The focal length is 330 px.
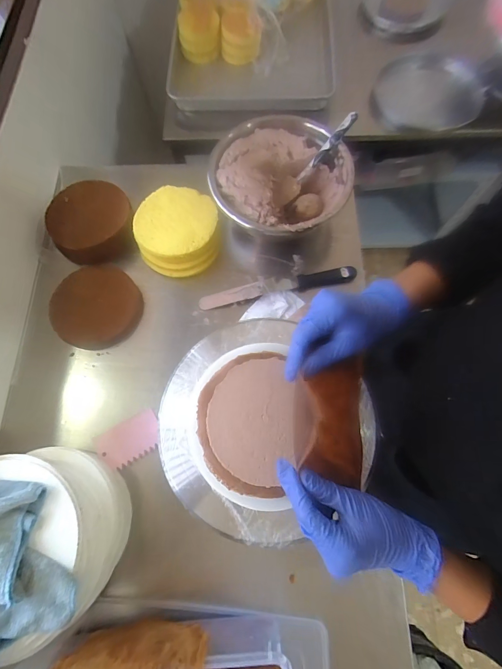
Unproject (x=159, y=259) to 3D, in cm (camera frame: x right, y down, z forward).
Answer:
(-18.0, -14.7, 63.7)

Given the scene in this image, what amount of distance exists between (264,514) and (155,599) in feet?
0.867

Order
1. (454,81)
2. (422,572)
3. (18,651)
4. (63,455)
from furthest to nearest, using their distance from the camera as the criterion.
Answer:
(454,81) → (63,455) → (18,651) → (422,572)

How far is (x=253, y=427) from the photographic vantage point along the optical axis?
0.417 metres

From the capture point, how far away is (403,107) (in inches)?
32.77

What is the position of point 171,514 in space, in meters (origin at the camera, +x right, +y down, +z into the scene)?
(-0.143, 0.324, 0.588)

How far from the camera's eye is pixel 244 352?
46.6 cm

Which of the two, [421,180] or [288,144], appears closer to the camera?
[288,144]

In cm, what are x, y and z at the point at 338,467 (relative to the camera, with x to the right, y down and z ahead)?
(8.7, 13.2, 32.5)

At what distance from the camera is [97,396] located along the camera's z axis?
1.964 ft

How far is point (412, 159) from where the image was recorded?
3.027ft

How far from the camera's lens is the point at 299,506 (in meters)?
0.270

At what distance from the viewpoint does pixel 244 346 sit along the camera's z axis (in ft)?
1.570

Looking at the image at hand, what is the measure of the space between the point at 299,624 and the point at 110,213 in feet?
2.498

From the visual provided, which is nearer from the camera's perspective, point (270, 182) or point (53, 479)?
point (53, 479)

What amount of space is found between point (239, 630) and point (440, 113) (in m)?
1.140

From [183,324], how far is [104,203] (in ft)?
0.945

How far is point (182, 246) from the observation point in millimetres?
622

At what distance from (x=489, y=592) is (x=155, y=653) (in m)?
0.368

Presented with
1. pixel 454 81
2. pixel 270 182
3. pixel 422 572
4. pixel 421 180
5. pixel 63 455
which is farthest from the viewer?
pixel 421 180

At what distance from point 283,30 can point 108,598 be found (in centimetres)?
133.9

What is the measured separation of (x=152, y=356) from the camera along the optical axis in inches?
24.47

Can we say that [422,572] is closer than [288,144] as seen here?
Yes
